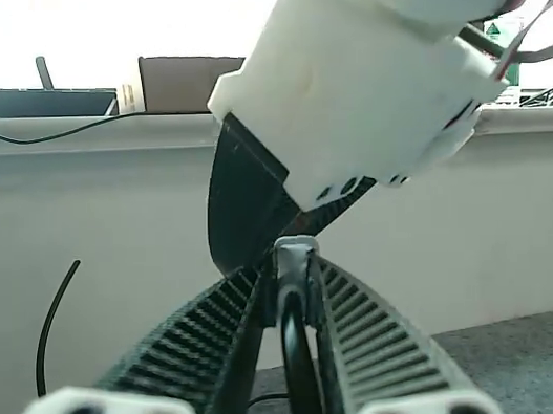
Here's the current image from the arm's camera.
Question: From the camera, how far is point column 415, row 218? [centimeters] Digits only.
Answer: 54.2

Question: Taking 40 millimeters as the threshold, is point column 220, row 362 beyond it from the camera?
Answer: Yep

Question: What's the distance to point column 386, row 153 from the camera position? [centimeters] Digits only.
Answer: 12.3

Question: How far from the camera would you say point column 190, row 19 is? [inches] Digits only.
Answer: 23.6

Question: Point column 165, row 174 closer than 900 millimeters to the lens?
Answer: Yep

